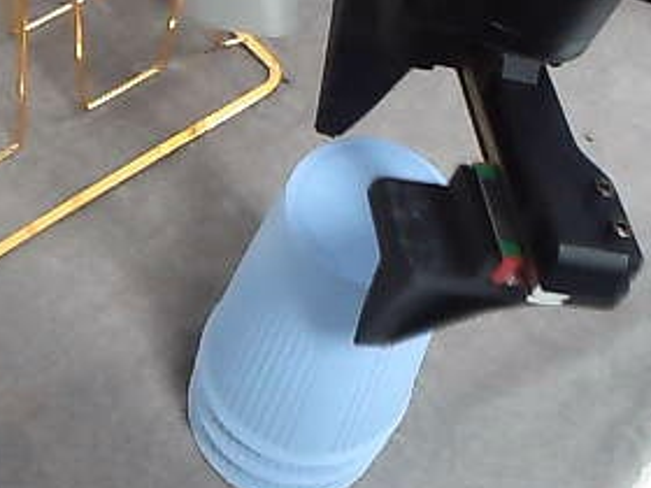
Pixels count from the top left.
Q: How far is the surface at <435, 354> located from the surface at <229, 189>?
A. 464 mm B. 123 mm C. 901 mm D. 239 mm
A: B
Q: Please identify which of the surface at <231, 470> and the surface at <645, 156> is nearest the camera.
A. the surface at <231, 470> B. the surface at <645, 156>
A: A
Q: Say how far the surface at <231, 470> is from the surface at <542, 70>.
A. 111 mm B. 212 mm C. 59 mm D. 402 mm
A: B
Q: How far is the surface at <645, 156> to the surface at <87, 465>?
A. 466 mm B. 237 mm C. 653 mm D. 332 mm
A: D
Q: From the viewpoint of this shot, is the surface at <229, 189> under 900 mm away?
A. No B. Yes
A: B
Q: Checking: how far is the surface at <435, 354> from my camera right now?
A. 245 mm B. 127 mm C. 473 mm
A: C
Q: Verify: the surface at <87, 465> has smaller depth from the camera than the surface at <542, 70>.
A. No B. Yes
A: A
Q: the depth at the surface at <238, 335>?
A. 218 mm B. 370 mm
A: B
